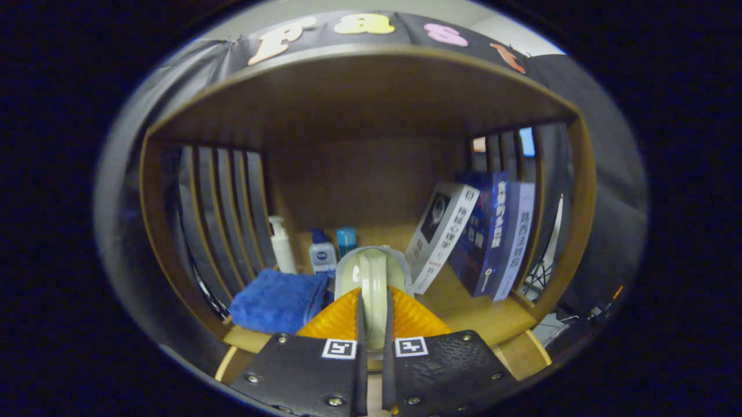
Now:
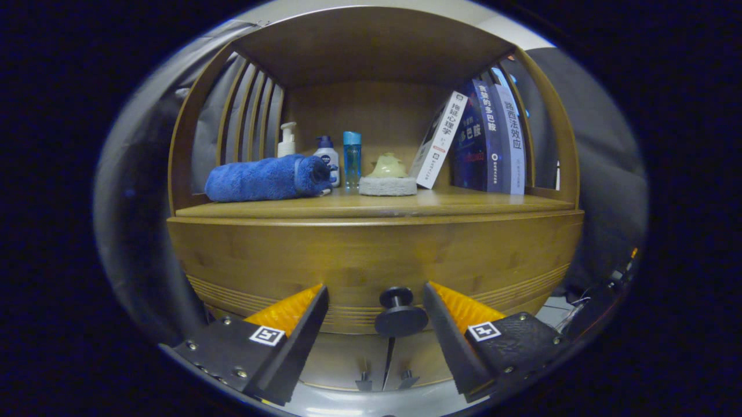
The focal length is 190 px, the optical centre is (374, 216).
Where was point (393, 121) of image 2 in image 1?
[390, 195]
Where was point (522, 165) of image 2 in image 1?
[513, 277]
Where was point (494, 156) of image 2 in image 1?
[488, 271]
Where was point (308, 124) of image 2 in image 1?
[296, 199]
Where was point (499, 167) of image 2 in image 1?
[490, 278]
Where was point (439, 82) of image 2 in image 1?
[448, 133]
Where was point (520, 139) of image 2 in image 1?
[522, 255]
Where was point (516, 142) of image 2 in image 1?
[515, 260]
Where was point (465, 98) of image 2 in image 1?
[475, 195]
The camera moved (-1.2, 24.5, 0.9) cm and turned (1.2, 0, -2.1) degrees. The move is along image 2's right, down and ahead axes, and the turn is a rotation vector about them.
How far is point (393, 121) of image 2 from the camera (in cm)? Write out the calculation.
Match in image 1: (390, 195)
Lens distortion: too large to triangulate
Estimated depth ≈ 45.2 cm
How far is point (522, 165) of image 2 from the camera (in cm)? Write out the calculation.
Match in image 1: (513, 277)
Lens distortion: too large to triangulate
Estimated depth ≈ 24.3 cm
